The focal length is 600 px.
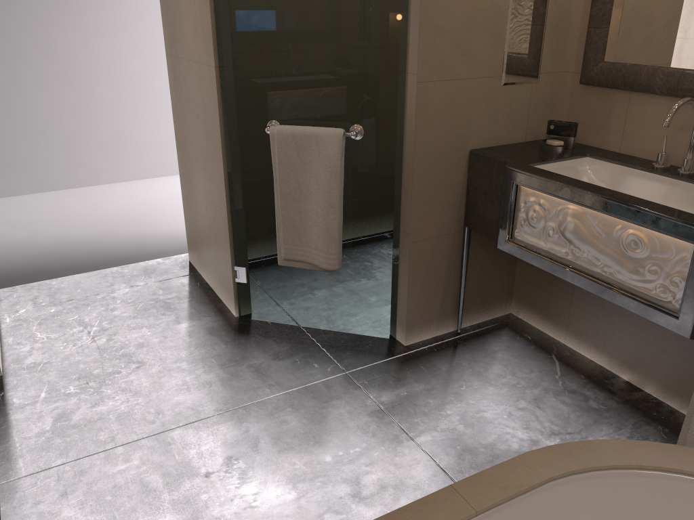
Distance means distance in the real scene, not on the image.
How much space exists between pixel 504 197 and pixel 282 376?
1.13m

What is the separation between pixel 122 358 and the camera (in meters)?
2.58

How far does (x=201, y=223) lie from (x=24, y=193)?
2.46 m

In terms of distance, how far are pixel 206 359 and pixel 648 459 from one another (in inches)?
71.1

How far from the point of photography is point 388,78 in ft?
17.6

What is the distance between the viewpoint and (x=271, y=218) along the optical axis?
226 inches

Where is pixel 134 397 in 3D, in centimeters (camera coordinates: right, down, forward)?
(-82, 53, 233)

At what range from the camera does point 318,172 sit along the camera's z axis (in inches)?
94.7

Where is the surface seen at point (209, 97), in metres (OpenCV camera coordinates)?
(-0.59, -0.70, 2.60)

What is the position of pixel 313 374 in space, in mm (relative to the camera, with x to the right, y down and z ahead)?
(-138, 470, 2475)

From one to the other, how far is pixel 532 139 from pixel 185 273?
6.48 feet

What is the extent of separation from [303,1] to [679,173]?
414 cm

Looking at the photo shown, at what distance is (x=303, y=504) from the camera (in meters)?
1.83

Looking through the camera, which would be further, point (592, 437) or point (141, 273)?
point (141, 273)

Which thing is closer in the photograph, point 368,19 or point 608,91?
point 608,91

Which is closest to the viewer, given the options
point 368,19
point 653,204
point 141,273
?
point 653,204

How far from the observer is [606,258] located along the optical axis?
1.94m

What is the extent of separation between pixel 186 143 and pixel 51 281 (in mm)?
1091

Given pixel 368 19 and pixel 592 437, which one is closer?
pixel 592 437

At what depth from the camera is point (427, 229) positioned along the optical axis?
2.51 m

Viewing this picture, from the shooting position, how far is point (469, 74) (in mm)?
2333

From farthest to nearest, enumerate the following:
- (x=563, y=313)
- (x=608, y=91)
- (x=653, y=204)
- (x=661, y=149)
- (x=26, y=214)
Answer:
(x=26, y=214)
(x=563, y=313)
(x=608, y=91)
(x=661, y=149)
(x=653, y=204)

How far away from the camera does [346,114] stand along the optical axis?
548 cm
